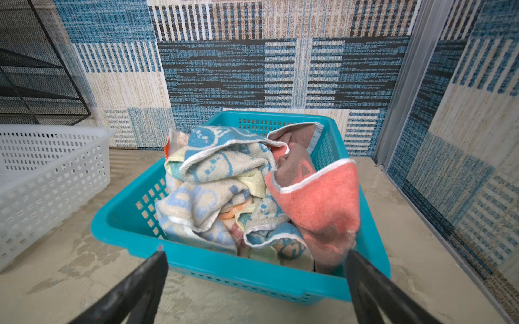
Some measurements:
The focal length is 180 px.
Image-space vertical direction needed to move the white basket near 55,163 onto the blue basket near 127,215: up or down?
Down.
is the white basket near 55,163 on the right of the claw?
Nope.
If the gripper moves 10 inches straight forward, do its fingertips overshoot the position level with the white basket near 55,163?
Yep.
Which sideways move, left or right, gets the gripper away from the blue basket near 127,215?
Right.
